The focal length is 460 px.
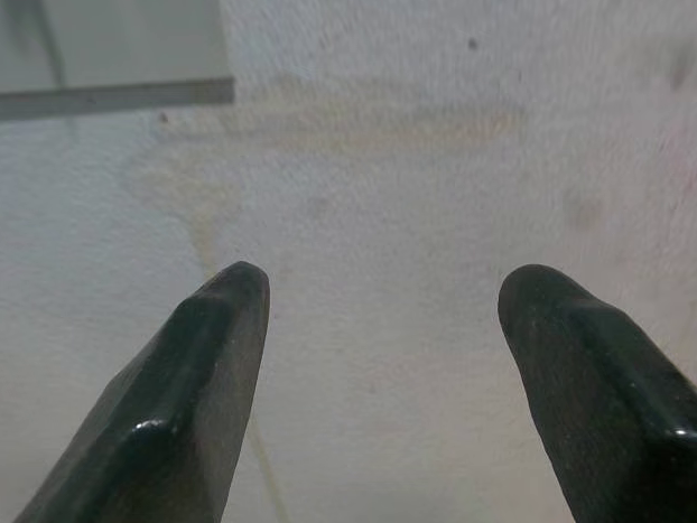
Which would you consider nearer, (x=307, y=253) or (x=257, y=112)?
(x=257, y=112)

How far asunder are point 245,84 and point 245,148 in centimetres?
2.7

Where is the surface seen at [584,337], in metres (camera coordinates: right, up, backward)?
(0.037, -0.012, -0.070)

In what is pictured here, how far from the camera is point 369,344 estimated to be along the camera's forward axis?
0.800 feet

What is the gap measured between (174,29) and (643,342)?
0.19 m

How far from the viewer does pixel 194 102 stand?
194 millimetres

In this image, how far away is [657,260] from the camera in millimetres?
205

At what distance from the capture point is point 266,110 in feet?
0.63

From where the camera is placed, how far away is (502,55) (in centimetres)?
17.4

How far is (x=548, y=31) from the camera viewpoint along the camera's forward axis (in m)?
0.17

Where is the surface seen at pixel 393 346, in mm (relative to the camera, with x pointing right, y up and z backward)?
(24, -46, -243)

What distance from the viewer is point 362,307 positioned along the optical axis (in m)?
0.23

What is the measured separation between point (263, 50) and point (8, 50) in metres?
0.11

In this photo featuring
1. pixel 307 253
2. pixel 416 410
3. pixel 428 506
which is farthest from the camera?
pixel 428 506

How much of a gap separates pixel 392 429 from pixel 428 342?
6.9 cm

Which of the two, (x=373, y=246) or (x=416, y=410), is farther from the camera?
(x=416, y=410)

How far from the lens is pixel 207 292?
0.08m

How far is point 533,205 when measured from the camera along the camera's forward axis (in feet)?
0.65

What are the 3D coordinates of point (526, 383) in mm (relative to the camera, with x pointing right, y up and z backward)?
(37, -25, -93)

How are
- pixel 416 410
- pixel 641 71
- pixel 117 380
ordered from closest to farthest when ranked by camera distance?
pixel 117 380 → pixel 641 71 → pixel 416 410

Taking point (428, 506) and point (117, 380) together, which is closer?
point (117, 380)

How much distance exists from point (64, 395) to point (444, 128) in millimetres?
284

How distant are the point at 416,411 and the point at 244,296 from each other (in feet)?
0.68
